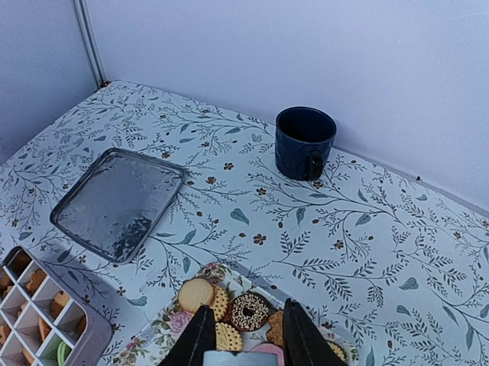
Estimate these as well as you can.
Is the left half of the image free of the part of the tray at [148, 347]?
no

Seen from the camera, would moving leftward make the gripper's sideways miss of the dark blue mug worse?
yes

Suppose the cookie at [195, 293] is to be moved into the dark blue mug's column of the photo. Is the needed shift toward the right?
yes

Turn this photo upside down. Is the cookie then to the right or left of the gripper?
right

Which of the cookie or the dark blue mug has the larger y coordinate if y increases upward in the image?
the dark blue mug

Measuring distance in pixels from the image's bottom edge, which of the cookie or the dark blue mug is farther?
the dark blue mug

